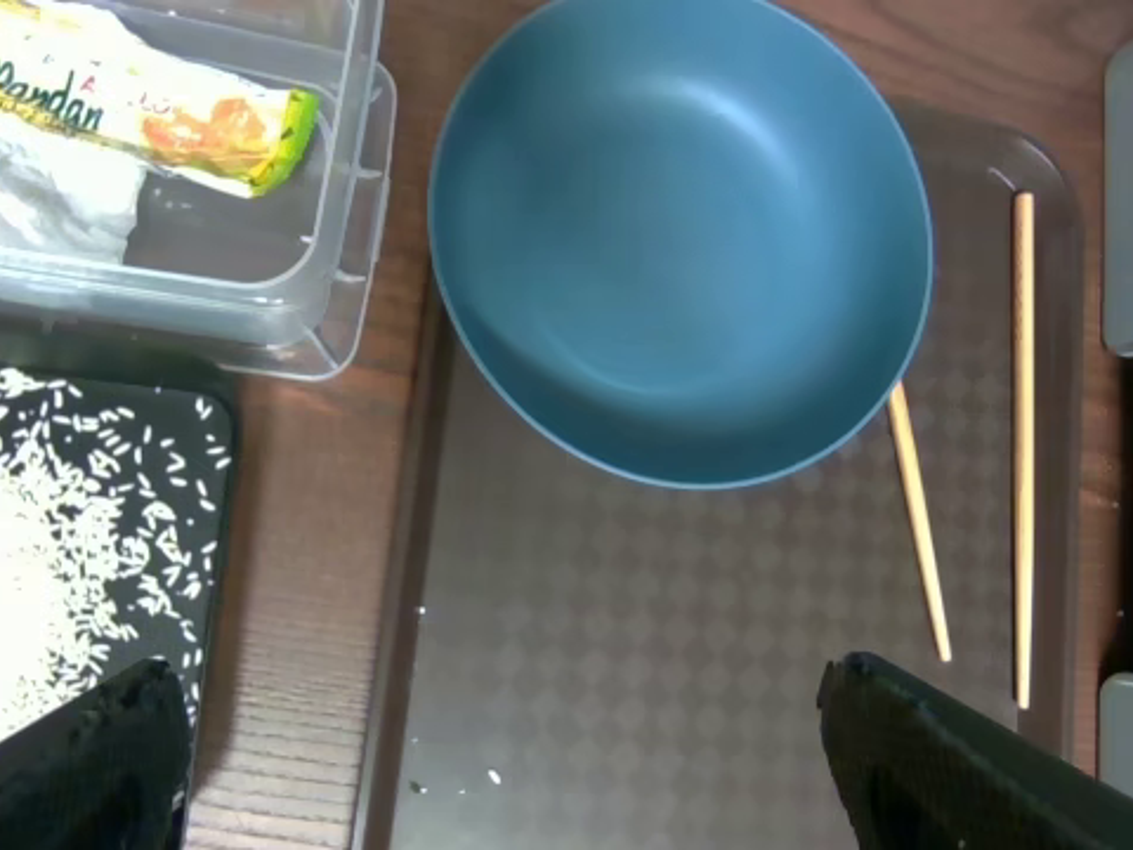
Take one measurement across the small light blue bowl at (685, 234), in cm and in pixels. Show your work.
True size ≈ 19.8 cm
Edge pixels: (433, 244), (931, 244)
Apparent size = 931 − 433 = 498 px
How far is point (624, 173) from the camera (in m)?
0.339
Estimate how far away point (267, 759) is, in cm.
29.2
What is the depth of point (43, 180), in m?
0.284
